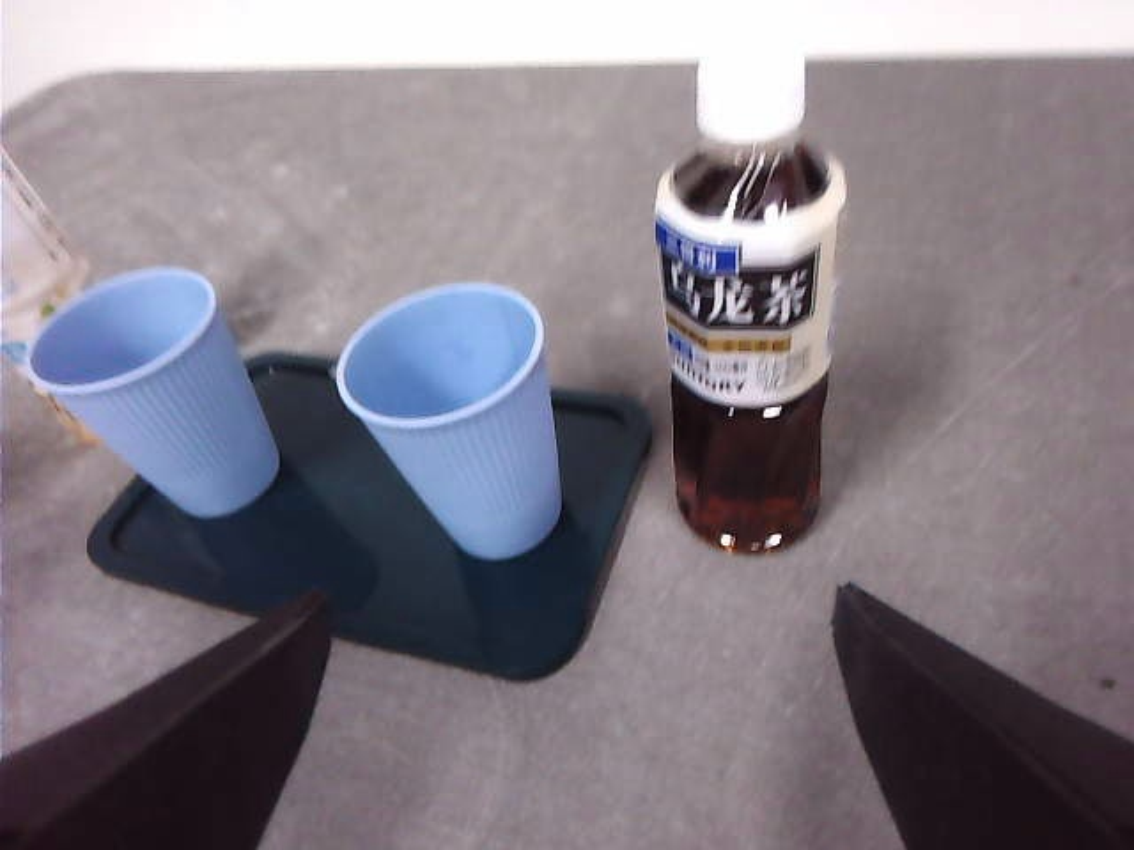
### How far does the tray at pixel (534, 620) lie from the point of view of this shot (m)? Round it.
It's 0.35 m away.

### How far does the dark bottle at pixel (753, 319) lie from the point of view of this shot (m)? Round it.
It's 0.26 m away.

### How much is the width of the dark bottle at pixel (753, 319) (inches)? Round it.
It measures about 2 in.

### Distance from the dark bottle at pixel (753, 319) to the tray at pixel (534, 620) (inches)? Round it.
Best guess: 7 in.

